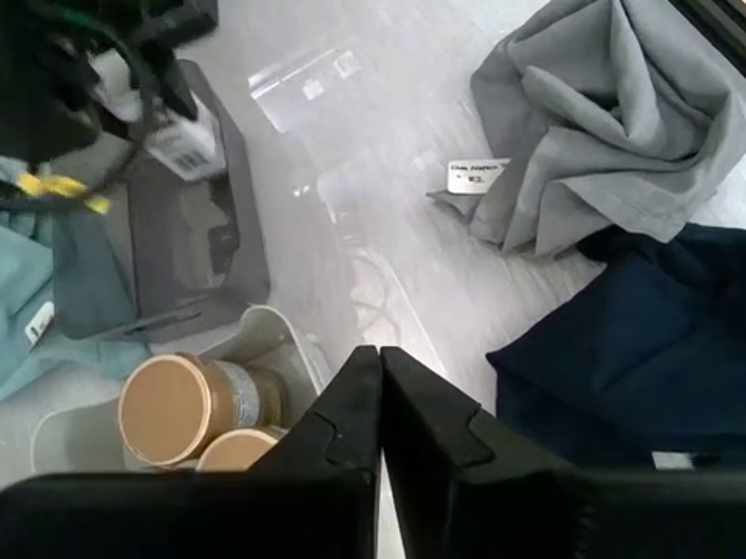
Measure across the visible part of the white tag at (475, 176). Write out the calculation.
Actual size ≈ 3.5 cm
Edge pixels: (448, 176), (498, 176)
Apparent size = 498 - 448 = 50 px
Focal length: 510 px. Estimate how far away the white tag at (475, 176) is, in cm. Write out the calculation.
Depth = focal length × actual size / apparent size = 510 × 3.5 / 50 = 35.7 cm
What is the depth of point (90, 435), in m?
0.359
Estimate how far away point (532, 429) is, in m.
0.306
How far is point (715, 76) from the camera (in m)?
0.266
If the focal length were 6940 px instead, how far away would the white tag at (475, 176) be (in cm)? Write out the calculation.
Depth = focal length × actual size / apparent size = 6940 × 3.5 / 50 = 485.8 cm
